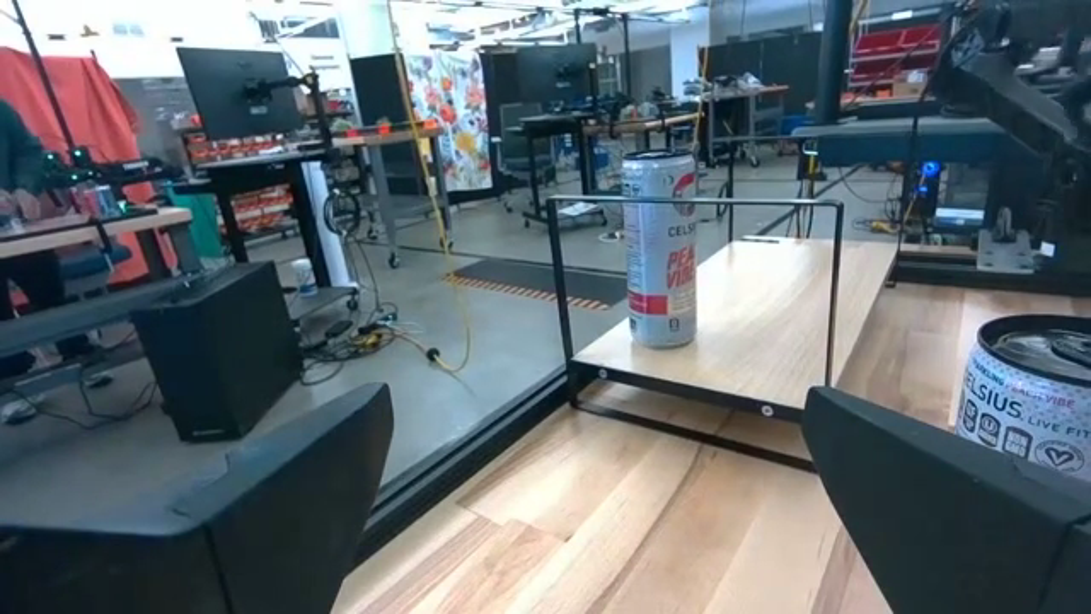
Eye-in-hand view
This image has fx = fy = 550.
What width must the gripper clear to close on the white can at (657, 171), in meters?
0.052 m
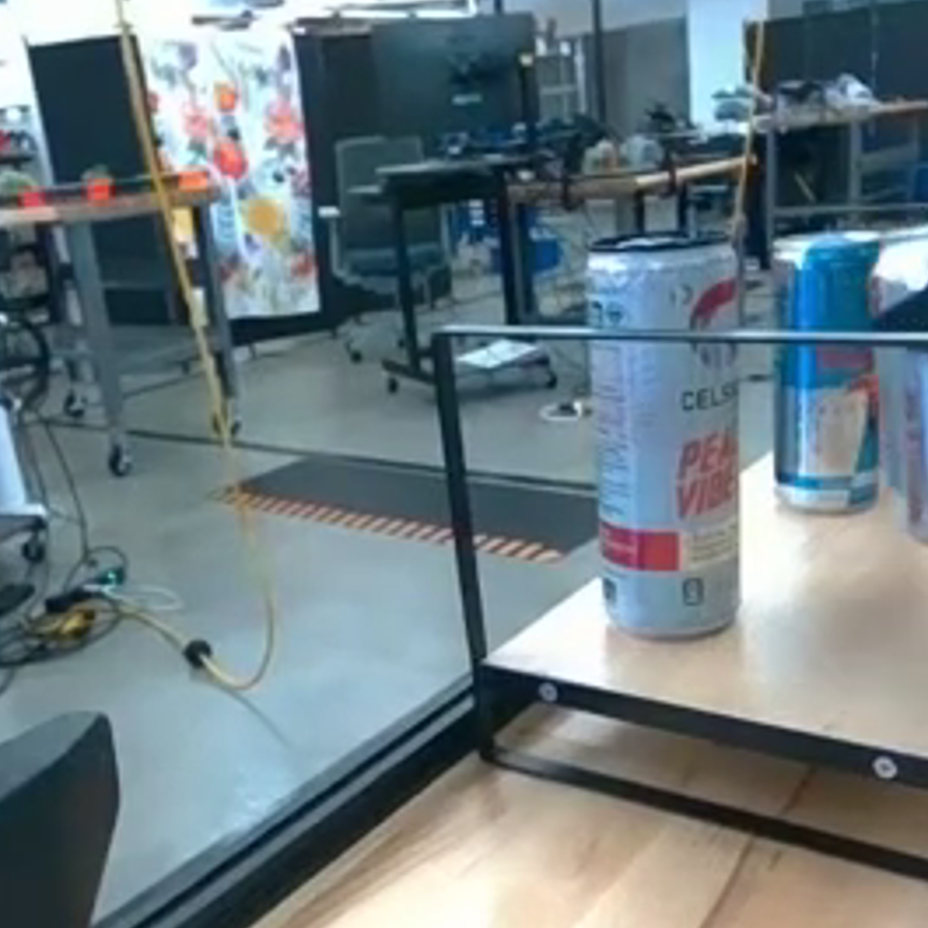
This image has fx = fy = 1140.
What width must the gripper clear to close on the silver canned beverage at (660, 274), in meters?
0.054 m
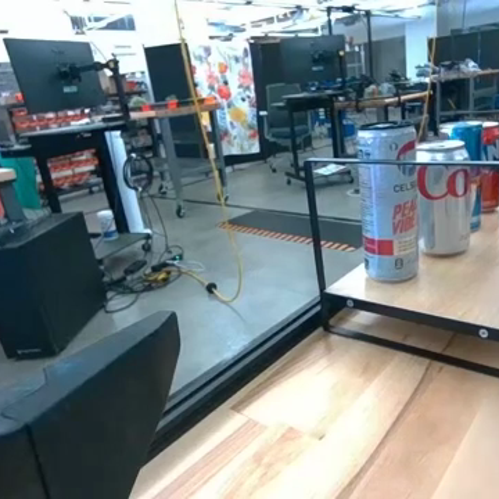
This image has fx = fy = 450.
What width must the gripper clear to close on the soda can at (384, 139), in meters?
0.054 m
